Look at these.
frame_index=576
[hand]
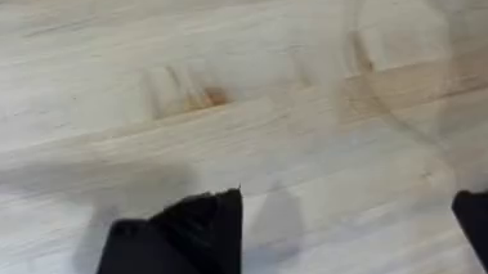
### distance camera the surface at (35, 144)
39.2 cm.

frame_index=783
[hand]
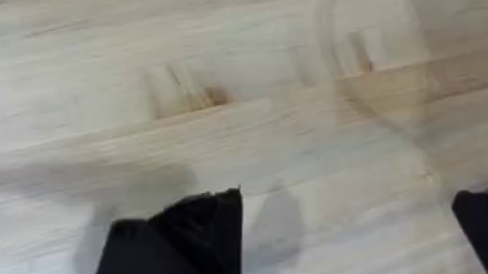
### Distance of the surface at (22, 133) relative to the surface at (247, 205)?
20.5 cm.

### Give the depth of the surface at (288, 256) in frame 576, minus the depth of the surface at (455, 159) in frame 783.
-7.3 cm.

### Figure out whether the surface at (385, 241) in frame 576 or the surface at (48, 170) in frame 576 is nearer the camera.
The surface at (48, 170) in frame 576.

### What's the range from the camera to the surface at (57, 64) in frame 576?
40.6 cm.

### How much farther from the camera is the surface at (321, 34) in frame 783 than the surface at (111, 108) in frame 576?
7.3 cm.

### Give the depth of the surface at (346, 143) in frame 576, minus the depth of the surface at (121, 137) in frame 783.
6.6 cm.

